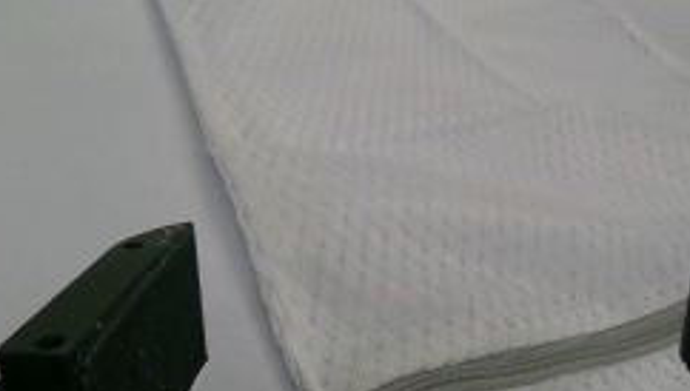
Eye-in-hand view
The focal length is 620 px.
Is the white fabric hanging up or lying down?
The white fabric is lying down on a pale surface.
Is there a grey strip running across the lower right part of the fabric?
Yes, a grey strip runs across the lower right part of the fabric.
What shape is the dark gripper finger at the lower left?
An angular, wedge-like block
Check which of the surface at (x=680, y=184) and the surface at (x=588, y=272) is farther from the camera.
surface at (x=680, y=184)
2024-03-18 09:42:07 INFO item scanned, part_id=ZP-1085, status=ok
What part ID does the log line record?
ZP-1085
